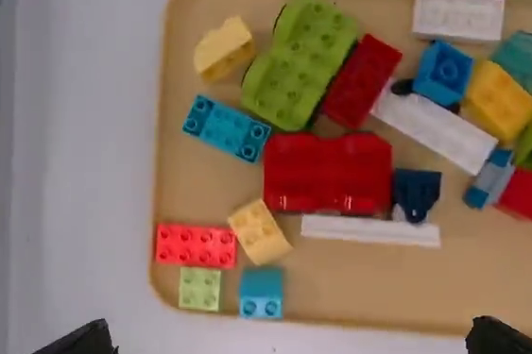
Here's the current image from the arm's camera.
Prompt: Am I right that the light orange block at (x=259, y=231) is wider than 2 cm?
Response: Yep

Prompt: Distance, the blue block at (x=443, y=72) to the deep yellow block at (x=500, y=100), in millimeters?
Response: ~49 mm

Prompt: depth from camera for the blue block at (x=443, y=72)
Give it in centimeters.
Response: ~26.3 cm

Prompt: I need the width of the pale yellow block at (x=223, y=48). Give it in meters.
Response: ~0.048 m

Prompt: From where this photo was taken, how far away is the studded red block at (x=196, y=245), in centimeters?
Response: ~29.4 cm

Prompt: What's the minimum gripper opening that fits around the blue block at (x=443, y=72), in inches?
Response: ~1.5 in

